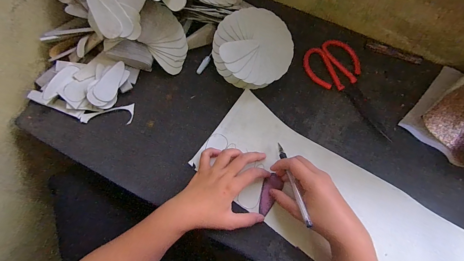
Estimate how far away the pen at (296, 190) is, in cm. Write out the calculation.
Edges: (277, 142), (310, 227)
Actual span across the view ≈ 13.0 cm
Span in pixels = √((310 - 277)² + (227 - 142)²) = 91 px
Focal length ≈ 230 px
Distance from the camera = focal length × actual span / span in pixels = 230 × 13.0 / 91 = 32.9 cm
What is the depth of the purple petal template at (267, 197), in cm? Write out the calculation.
Edges: (280, 177), (259, 213)
Actual span across the view ≈ 6.6 cm
Span in pixels = √((280 - 259)² + (213 - 177)²) = 42 px
Distance from the camera = focal length × actual span / span in pixels = 230 × 6.6 / 42 = 36.1 cm
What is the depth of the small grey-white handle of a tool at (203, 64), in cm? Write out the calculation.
Edges: (210, 55), (197, 74)
Actual span across the view ≈ 4.2 cm
Span in pixels = √((210 - 197)² + (74 - 55)²) = 23 px
Distance from the camera = focal length × actual span / span in pixels = 230 × 4.2 / 23 = 42.0 cm
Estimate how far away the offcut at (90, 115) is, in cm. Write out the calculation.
Edges: (80, 121), (134, 110)
Actual span across the view ≈ 9.3 cm
Span in pixels = √((134 - 80)² + (121 - 110)²) = 55 px
Distance from the camera = focal length × actual span / span in pixels = 230 × 9.3 / 55 = 38.9 cm
